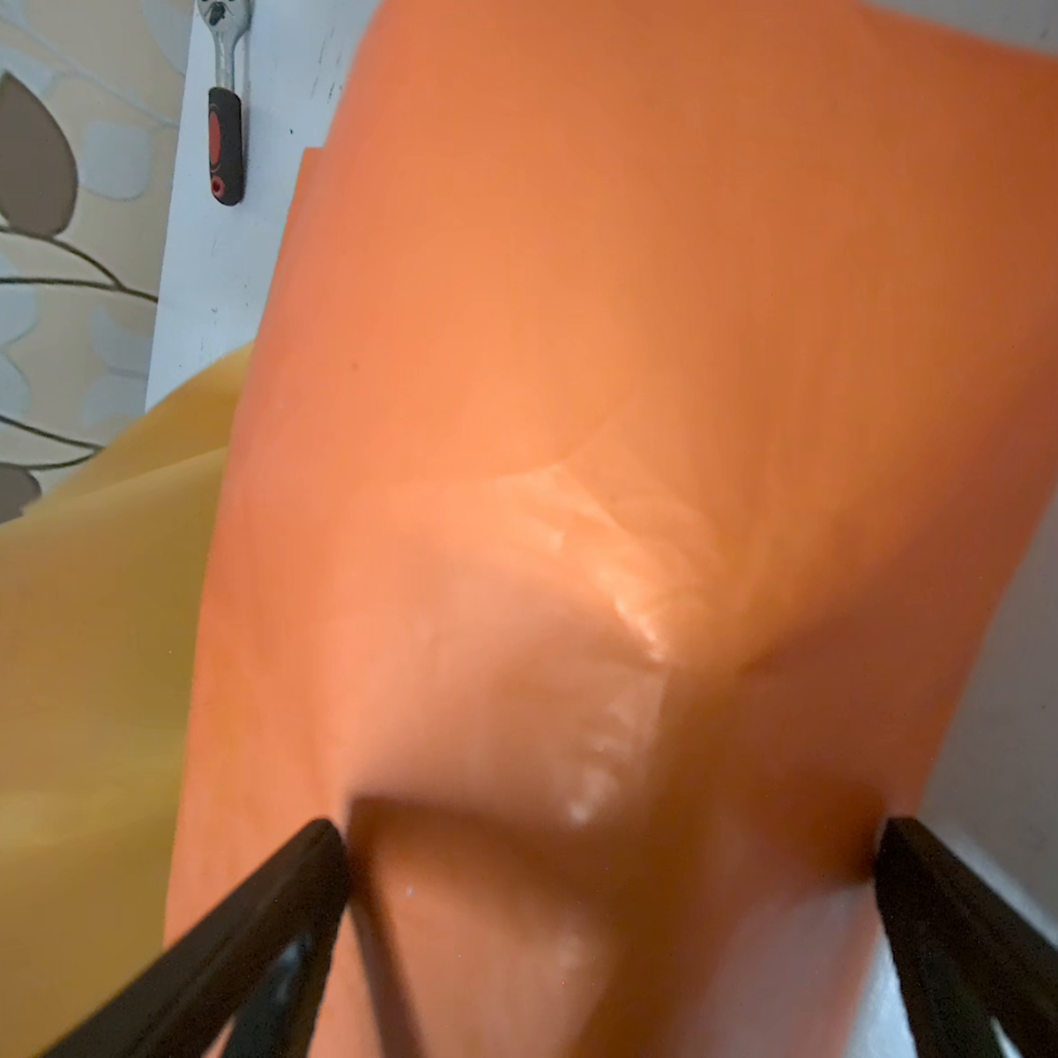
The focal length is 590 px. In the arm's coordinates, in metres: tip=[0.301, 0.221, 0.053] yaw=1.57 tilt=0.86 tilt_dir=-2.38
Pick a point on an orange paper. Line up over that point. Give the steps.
Orange paper: at (715, 273)
Where the gripper would land: (607, 851)
Error right in the picture ≈ 0.034 m
Error up in the picture ≈ 0.070 m
Picture right, in the arm's axes = (cos(yaw), sin(yaw)) = (cos(1.57), sin(1.57)) = (0.001, 1.000)
Picture up, in the arm's axes = (-sin(yaw), cos(yaw)) = (-1.000, 0.001)
Move = error right · picture right + error up · picture up = 0.034 · (0.001, 1.000) + 0.070 · (-1.000, 0.001) = (-0.070, 0.034) m
Goal = tip + move = (0.301, 0.221) + (-0.070, 0.034) = (0.231, 0.255) m
Distance to move = √((-0.070)² + 0.034²) = 0.078 m
Lined up before moving (within 0.02 m)? 0.078 ≥ 0.02, so no
